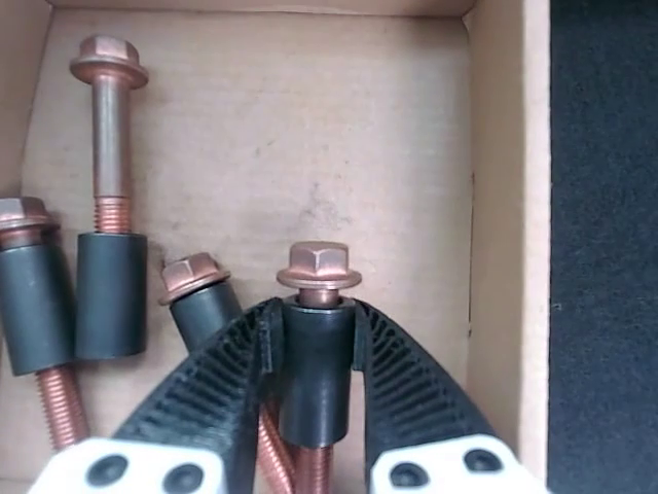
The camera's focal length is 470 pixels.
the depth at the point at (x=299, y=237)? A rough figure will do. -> 15 centimeters
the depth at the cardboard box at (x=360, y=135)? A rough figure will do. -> 16 centimeters
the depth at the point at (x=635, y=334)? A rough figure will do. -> 15 centimeters
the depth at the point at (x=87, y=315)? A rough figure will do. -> 14 centimeters
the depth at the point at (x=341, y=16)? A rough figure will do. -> 16 centimeters
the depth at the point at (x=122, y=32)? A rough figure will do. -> 17 centimeters
